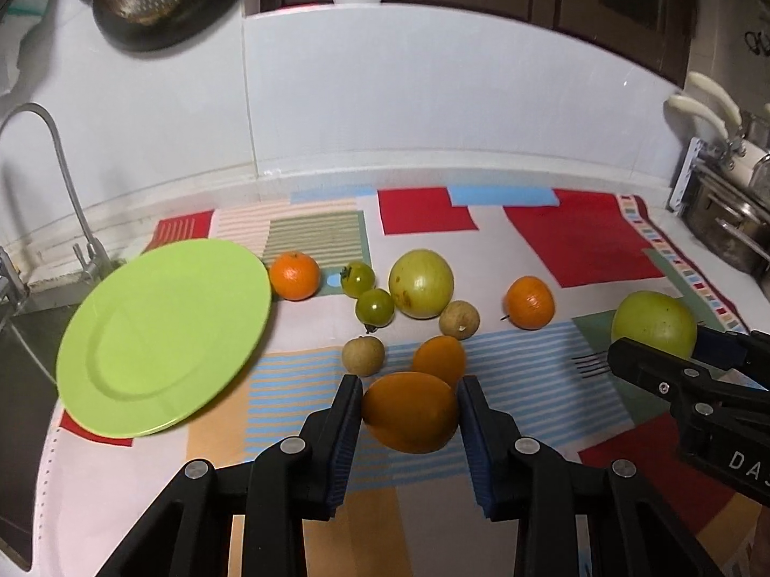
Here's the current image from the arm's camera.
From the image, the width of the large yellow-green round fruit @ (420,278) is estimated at 47 millimetres.
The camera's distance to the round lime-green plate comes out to 209 millimetres.
